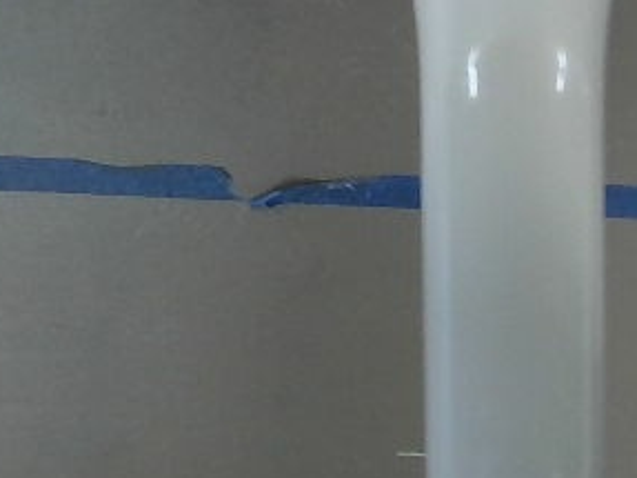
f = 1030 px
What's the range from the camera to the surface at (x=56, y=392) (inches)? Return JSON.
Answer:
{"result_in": 12.4}
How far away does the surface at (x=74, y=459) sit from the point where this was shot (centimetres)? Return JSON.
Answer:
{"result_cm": 32.8}
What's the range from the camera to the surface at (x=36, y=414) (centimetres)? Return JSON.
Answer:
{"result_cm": 32.0}
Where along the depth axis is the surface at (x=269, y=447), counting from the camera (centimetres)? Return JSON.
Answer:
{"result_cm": 32.0}
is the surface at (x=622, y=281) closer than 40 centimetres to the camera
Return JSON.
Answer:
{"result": true}
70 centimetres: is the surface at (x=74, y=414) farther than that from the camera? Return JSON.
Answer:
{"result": false}
